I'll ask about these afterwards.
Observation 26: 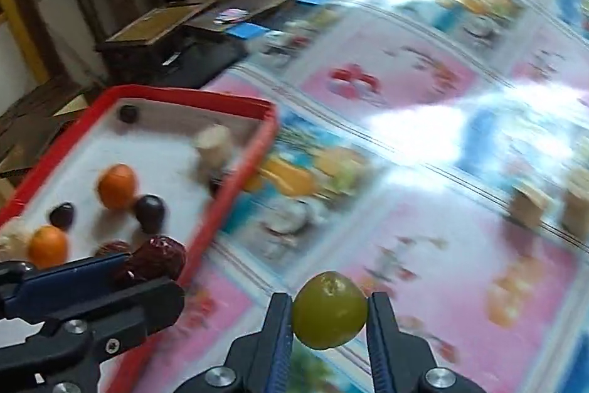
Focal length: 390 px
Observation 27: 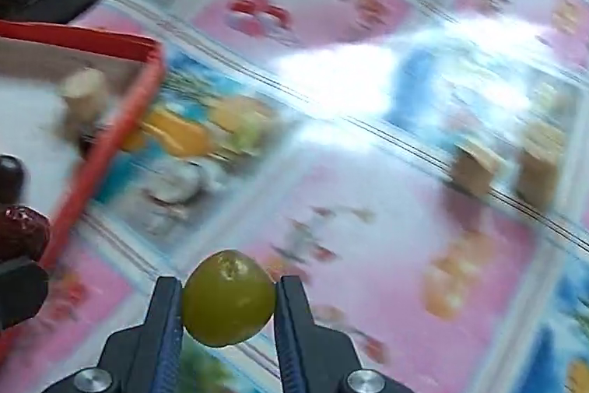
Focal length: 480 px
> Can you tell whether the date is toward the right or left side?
left
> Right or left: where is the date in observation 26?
left
